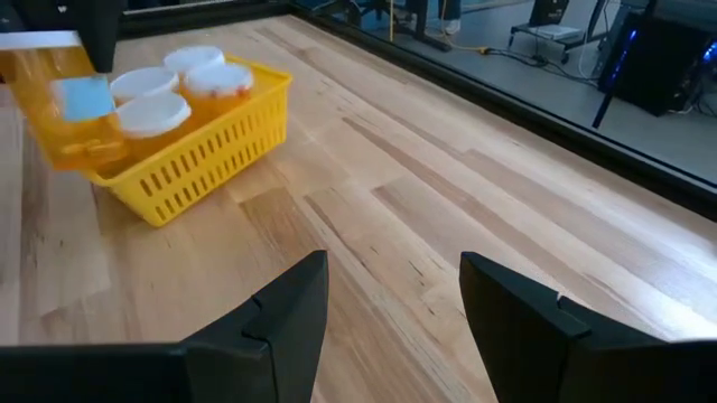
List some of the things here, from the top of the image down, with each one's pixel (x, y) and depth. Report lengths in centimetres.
1. black computer case: [658, 66]; 215.7 cm
2. yellow plastic basket: [158, 188]; 22.6 cm

